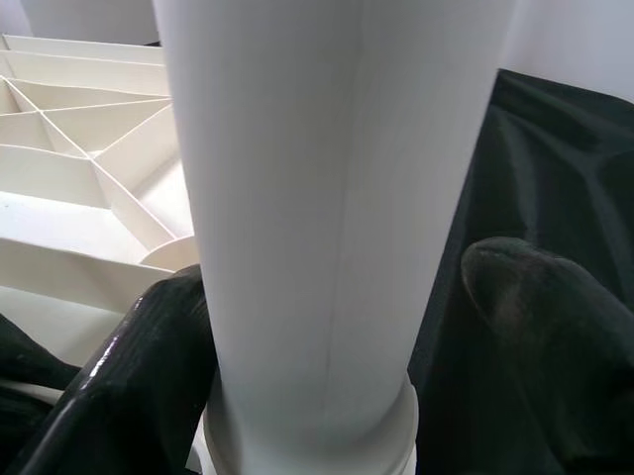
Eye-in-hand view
Give me the range from the camera to the surface at (87, 162). I need it in millimeters.
Looks like 254 mm.

Figure out the depth difference between the surface at (106, 223) and the closer surface at (264, 55)
I need it in millimeters.
Depth difference is 207 mm.

farther from camera: the surface at (103, 268) or the surface at (309, 395)?
Looks like the surface at (103, 268).

